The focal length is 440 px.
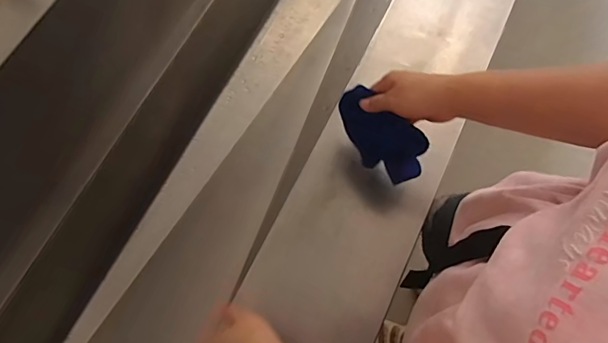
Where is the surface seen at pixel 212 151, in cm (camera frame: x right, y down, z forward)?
(-19.6, -4.2, 94.1)

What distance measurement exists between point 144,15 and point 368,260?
0.52 m

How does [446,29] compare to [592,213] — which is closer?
[592,213]

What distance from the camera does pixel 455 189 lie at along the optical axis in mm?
878

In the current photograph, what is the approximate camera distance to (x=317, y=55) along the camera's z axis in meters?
1.05

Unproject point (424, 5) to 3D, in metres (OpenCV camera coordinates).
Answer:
(0.213, -0.292, 0.775)

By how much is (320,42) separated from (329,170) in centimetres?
48.2

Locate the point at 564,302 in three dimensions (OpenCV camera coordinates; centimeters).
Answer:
(14.2, 7.1, 24.0)

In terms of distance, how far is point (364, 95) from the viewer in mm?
570

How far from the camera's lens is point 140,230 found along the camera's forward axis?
89.3 cm

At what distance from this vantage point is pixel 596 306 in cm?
22.8

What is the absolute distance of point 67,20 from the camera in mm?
659

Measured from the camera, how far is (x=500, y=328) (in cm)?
27.6

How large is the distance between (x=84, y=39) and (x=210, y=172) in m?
0.36

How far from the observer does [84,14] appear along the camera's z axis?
2.177 feet

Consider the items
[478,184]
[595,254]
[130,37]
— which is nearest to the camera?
[595,254]

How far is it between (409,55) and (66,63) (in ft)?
1.83

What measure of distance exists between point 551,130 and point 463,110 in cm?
8.9

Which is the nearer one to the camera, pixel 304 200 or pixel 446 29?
pixel 304 200

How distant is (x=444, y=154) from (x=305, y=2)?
1.921ft

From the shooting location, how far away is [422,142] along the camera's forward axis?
1.790 feet

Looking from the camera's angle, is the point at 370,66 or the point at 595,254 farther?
the point at 370,66

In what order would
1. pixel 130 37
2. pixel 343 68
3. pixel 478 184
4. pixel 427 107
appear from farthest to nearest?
pixel 343 68 → pixel 478 184 → pixel 130 37 → pixel 427 107
